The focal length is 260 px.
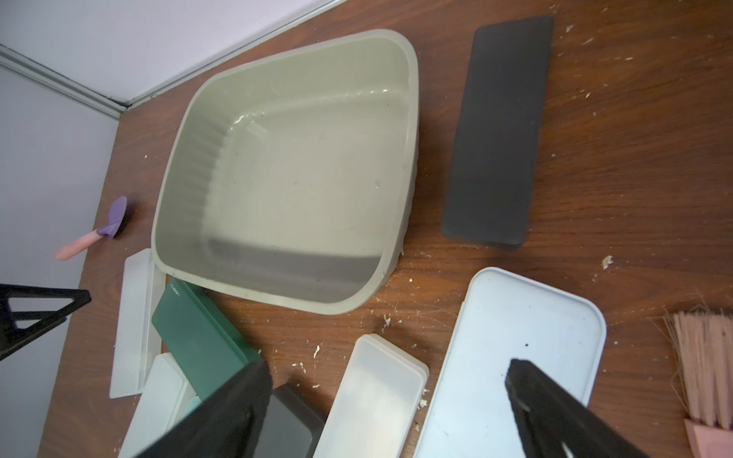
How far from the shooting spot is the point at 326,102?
33.0 centimetres

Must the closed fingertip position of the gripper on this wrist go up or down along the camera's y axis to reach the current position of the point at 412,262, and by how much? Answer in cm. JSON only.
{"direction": "up", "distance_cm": 2.1}

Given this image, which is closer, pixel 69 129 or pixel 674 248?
pixel 674 248

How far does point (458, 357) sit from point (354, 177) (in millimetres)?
198

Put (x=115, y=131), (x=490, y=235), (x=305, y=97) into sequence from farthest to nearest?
1. (x=115, y=131)
2. (x=305, y=97)
3. (x=490, y=235)

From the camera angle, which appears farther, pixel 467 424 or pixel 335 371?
pixel 335 371

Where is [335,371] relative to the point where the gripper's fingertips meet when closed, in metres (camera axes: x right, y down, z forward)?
(-0.041, 0.086, 0.171)

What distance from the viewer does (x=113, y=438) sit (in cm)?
39.1

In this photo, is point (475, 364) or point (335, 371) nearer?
point (475, 364)

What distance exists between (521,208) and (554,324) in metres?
0.081

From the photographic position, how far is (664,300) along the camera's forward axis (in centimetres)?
17.7

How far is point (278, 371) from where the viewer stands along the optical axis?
29.3 centimetres

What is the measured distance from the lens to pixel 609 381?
0.179 meters

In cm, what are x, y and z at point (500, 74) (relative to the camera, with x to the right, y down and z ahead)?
(11.3, -13.1, 23.3)

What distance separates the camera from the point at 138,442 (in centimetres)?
33.3

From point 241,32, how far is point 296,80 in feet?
0.756

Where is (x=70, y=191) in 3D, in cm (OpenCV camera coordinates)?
(-68.5, -8.2, 57.8)

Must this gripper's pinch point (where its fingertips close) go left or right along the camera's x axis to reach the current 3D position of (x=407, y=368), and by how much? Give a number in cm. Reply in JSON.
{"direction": "right", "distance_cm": 2.7}

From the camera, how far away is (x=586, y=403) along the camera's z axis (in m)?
0.163

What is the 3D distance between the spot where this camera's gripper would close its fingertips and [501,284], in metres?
0.139

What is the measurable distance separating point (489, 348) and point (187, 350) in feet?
1.162

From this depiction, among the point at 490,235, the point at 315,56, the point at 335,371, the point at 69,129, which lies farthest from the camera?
the point at 69,129

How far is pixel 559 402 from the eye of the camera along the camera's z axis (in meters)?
0.067

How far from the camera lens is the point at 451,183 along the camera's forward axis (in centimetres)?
23.0

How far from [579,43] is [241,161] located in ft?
1.349

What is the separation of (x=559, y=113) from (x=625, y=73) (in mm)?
54

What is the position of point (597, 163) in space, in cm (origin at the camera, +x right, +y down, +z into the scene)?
(18.2, -5.1, 21.0)
